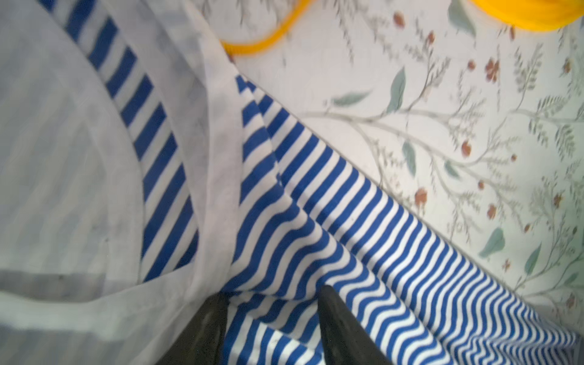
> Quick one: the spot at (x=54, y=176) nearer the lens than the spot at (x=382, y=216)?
yes
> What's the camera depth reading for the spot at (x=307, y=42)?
The spot at (x=307, y=42) has a depth from the camera of 11 cm.
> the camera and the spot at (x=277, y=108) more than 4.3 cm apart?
yes
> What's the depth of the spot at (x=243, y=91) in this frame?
Looking through the camera, the spot at (x=243, y=91) is about 9 cm away.
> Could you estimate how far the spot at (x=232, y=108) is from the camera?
The spot at (x=232, y=108) is at a depth of 9 cm.
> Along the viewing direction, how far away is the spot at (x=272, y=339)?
The spot at (x=272, y=339) is at a depth of 10 cm.
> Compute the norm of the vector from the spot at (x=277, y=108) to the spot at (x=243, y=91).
A straight line from the spot at (x=277, y=108) to the spot at (x=243, y=91) would be 2 cm long.
